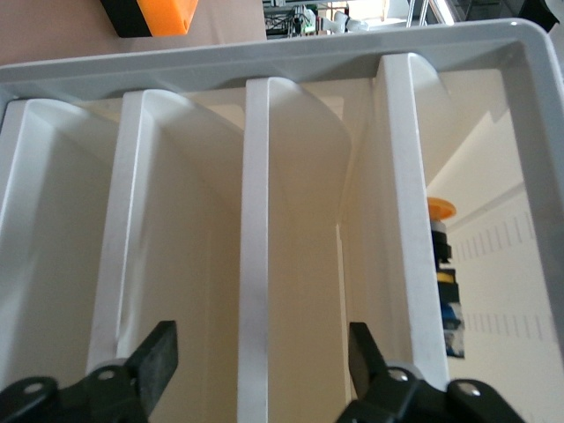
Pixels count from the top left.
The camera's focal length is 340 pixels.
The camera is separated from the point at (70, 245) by 214 mm.
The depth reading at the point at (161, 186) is 194 mm.
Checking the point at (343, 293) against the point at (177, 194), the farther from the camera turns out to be the point at (343, 293).
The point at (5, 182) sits 176 mm from the camera.
